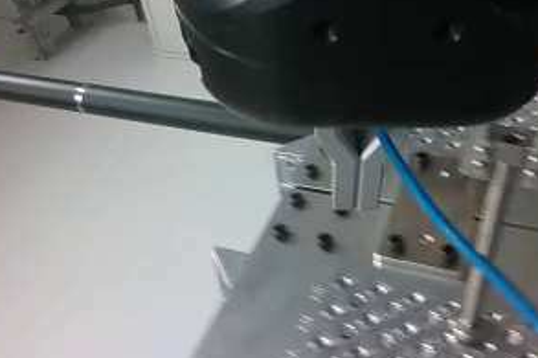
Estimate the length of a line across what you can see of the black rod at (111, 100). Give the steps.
True size ≈ 2.8 cm
Edge pixels: (109, 117), (114, 88)
Apparent size = √((114 - 109)² + (117 - 88)²) = 29 px
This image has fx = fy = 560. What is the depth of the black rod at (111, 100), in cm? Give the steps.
Depth = focal length · true size / apparent size = 560 · 2.8 / 29 = 54.1 cm
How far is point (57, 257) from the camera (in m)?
1.299
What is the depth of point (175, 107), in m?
0.518
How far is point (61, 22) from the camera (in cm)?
205.9
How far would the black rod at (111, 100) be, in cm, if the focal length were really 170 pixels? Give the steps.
Depth = focal length · true size / apparent size = 170 · 2.8 / 29 = 16.4 cm
